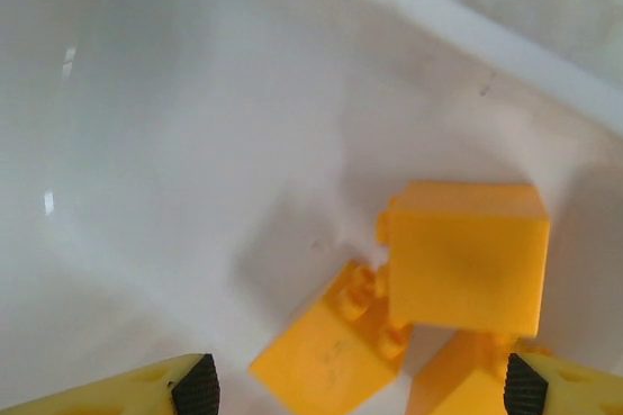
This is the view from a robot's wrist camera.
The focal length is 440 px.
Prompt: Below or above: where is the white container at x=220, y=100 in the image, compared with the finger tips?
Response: In the image, the white container at x=220, y=100 is above the finger tips.

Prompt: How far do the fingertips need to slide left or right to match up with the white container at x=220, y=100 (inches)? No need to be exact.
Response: Close to 2in to the left.

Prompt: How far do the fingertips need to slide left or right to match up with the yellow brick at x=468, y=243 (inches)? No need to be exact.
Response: Close to 1in to the right.

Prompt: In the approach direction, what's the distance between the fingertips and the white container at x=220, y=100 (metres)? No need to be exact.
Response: That'd be 0.08m.

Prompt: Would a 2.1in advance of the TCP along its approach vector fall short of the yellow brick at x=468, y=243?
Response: No.

